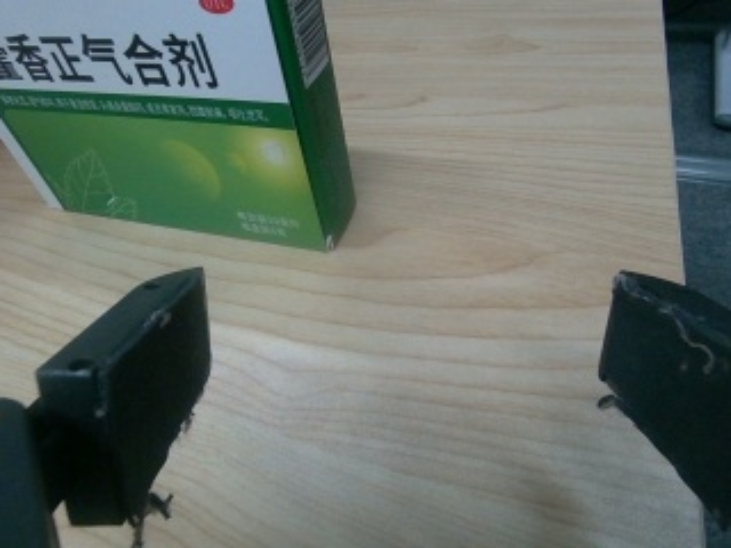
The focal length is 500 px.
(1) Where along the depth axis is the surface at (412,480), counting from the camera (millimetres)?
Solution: 120
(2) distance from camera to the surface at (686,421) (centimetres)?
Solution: 7.5
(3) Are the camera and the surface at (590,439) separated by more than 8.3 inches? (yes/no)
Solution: no
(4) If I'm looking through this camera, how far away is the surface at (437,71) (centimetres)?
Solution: 26.9
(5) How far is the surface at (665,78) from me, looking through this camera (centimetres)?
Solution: 23.6
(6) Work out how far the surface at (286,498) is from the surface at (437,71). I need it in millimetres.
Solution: 229
